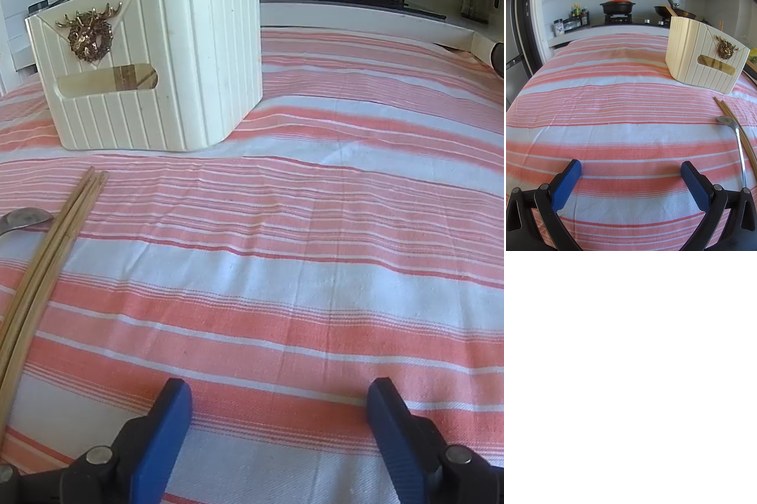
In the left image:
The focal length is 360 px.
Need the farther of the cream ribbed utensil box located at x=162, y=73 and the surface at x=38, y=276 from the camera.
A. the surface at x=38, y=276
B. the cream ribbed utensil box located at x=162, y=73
B
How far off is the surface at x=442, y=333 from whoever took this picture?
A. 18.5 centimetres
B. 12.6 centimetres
B
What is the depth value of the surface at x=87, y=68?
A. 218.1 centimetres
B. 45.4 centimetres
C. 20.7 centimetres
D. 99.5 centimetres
C
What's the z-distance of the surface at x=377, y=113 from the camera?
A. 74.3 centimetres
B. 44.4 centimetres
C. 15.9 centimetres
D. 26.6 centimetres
D
